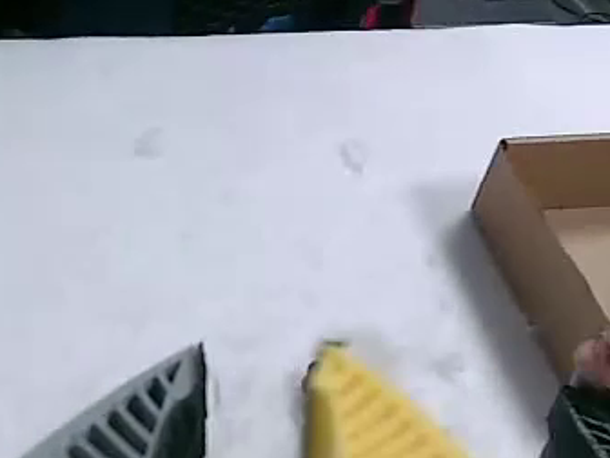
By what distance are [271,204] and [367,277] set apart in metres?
0.069

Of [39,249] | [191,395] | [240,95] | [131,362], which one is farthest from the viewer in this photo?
[240,95]

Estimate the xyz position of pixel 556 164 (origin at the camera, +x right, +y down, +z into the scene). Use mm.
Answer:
(131, -34, 433)

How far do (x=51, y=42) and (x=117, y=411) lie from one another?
0.464 m

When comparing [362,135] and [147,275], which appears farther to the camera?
[362,135]

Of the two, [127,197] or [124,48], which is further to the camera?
[124,48]

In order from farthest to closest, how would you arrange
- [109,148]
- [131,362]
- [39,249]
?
[109,148], [39,249], [131,362]

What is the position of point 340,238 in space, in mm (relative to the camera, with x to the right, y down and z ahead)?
(18, 5, 428)

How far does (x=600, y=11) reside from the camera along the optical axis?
207.8cm

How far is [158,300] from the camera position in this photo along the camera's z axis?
0.381 meters

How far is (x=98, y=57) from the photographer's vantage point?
51.9 centimetres

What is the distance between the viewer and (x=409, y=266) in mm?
421

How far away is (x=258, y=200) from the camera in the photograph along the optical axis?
44.2cm

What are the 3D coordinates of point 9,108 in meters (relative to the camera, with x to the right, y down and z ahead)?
(-0.172, -0.070, 0.471)

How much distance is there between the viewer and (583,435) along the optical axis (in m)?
0.190

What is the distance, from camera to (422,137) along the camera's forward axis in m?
0.503

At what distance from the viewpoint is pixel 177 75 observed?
0.516 m

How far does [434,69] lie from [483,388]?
0.260 m

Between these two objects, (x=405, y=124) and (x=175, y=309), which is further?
(x=405, y=124)

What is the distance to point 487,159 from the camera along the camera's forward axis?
498mm

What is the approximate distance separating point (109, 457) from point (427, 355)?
0.295 meters

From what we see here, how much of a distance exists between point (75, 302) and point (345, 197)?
15.9 centimetres

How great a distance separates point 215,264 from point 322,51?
8.46 inches
